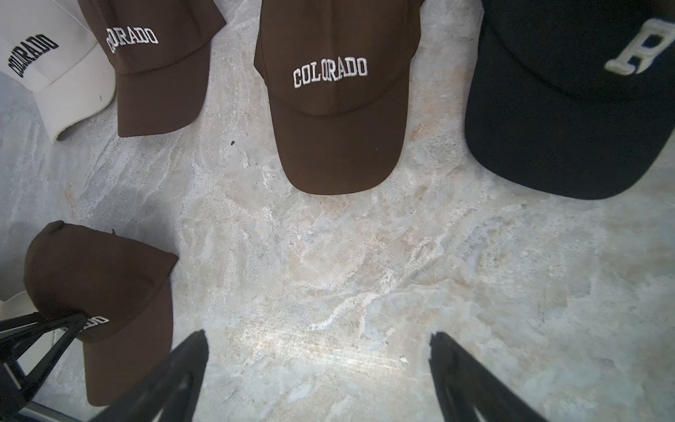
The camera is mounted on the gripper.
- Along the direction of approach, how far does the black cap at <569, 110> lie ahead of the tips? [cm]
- It's 16.7 centimetres.
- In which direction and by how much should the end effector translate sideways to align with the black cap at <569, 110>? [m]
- 0.221 metres to the right.
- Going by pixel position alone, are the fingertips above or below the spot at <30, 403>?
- In the frame, the fingertips are above the spot at <30, 403>.
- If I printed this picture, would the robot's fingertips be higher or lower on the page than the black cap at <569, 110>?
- The robot's fingertips are lower in the picture.
